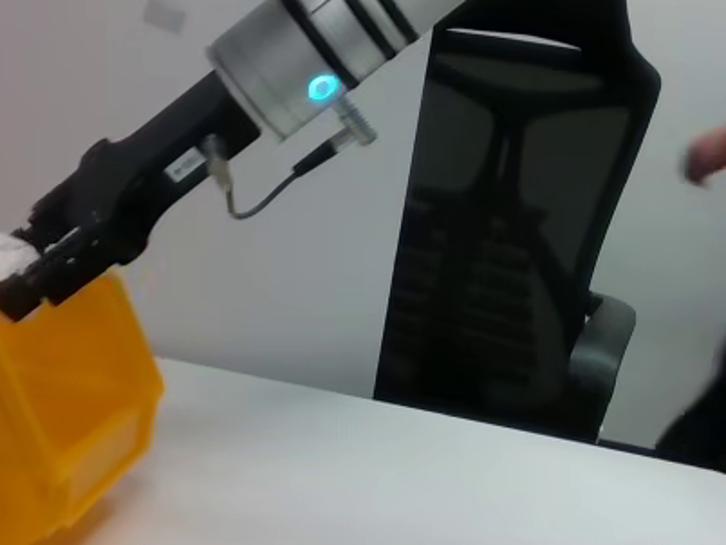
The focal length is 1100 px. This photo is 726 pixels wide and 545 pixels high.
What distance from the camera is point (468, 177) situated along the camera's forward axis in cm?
175.3

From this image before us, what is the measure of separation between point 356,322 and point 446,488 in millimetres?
215

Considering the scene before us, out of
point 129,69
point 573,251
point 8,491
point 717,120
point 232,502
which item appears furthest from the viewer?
point 717,120

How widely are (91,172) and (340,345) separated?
0.367 metres

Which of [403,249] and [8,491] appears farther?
[403,249]

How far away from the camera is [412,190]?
5.805 feet

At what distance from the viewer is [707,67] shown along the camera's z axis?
2412 mm

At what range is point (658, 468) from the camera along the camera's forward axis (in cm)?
78.7

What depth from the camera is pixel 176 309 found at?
0.886 m

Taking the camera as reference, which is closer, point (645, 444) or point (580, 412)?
point (580, 412)

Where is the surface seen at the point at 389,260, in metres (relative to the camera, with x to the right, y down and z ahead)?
(0.021, -0.009, 0.865)

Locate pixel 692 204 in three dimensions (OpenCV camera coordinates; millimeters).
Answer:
(748, -154, 2494)

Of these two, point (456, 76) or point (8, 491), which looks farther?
point (456, 76)

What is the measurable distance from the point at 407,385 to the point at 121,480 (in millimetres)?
1139

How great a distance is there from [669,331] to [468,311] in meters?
1.020

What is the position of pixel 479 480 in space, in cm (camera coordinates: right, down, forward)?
(7.5, 13.5, 71.2)

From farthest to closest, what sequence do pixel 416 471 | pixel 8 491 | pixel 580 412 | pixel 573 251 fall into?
pixel 573 251, pixel 580 412, pixel 416 471, pixel 8 491

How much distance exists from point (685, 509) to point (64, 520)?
0.408 metres

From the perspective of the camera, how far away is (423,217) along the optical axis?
174.3 centimetres

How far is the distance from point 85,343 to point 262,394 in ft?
0.717

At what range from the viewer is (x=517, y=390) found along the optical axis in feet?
5.566

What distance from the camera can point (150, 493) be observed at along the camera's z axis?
625 millimetres

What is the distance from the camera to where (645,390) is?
8.579 ft
